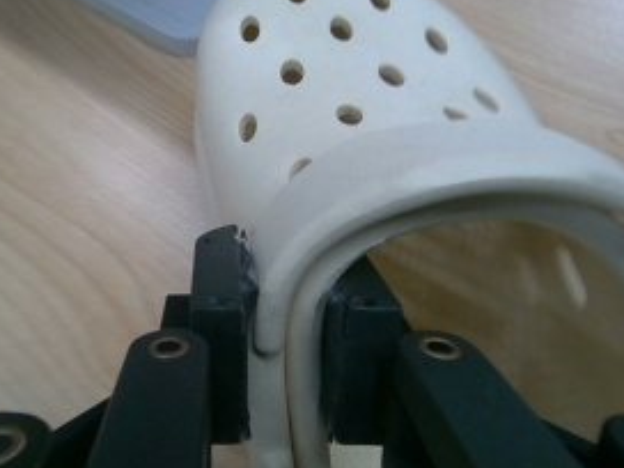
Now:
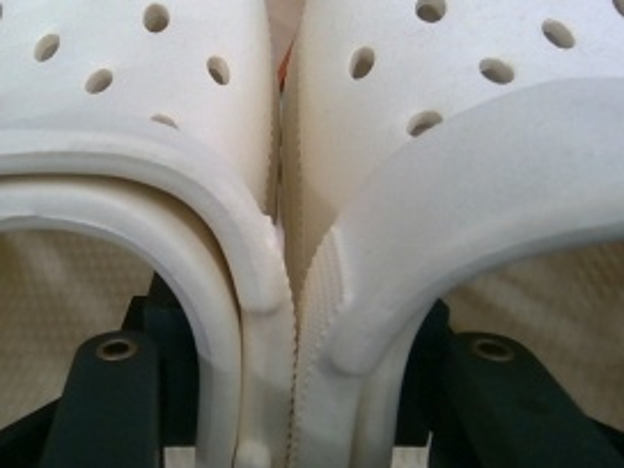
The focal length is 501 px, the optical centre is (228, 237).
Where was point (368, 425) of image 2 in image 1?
moved
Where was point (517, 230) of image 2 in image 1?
moved
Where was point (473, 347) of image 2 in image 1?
on the gripper
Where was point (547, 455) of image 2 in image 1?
on the gripper
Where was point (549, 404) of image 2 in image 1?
on the gripper
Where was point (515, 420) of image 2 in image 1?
on the gripper
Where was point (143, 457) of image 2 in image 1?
on the gripper
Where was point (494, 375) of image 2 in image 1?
on the gripper
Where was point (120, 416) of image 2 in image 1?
on the gripper
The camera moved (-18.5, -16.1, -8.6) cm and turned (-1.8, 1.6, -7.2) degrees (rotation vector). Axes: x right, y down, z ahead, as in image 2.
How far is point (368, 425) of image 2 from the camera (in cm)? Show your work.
In image 1: it moved, so can't triangulate
Depth by eye ≈ 7.2 cm
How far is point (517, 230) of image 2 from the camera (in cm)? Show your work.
In image 1: it moved, so can't triangulate
Depth by eye ≈ 5.5 cm
